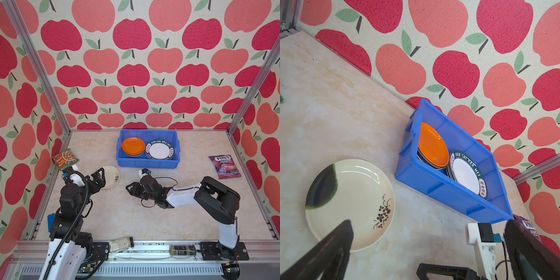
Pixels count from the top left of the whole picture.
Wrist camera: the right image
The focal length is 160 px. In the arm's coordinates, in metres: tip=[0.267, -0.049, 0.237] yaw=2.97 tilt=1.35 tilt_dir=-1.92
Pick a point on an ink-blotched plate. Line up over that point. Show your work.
Ink-blotched plate: at (354, 194)
Spot straight below the gripper: (326, 279)
Gap right in the picture ~ -0.004 m
Gap up in the picture ~ 0.114 m
Picture right, in the arm's axes = (cos(yaw), sin(yaw)) = (cos(2.97), sin(2.97)) = (-0.985, 0.171)
Picture up, in the arm's axes = (-sin(yaw), cos(yaw)) = (-0.171, -0.985)
Move = gap right * picture right + gap up * picture up = -0.004 * (-0.985, 0.171) + 0.114 * (-0.171, -0.985) = (-0.016, -0.113) m
New position = tip + move = (0.267, -0.049) + (-0.016, -0.113) = (0.251, -0.162) m
Distance to move = sqrt((-0.016)**2 + (-0.113)**2) = 0.114 m
Lined up before the move (within 0.02 m)? 0.114 >= 0.02, so no
